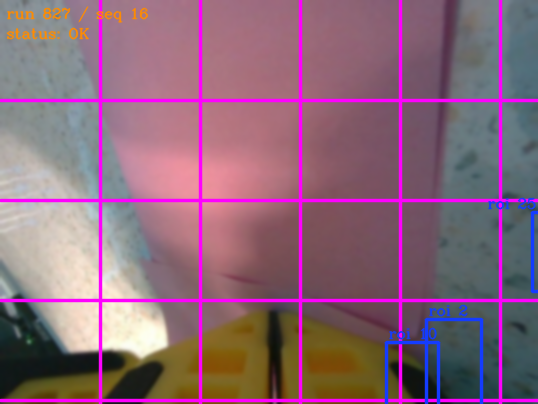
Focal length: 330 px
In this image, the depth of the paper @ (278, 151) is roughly 0.072 m.
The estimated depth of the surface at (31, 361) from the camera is 0.093 m.
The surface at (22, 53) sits 0.157 m from the camera.
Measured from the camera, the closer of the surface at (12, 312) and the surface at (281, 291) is the surface at (281, 291).
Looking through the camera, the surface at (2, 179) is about 0.289 m away.
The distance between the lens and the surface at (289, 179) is 0.073 m.
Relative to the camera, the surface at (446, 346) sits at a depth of 0.062 m.
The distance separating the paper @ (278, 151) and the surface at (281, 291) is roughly 0.038 m.
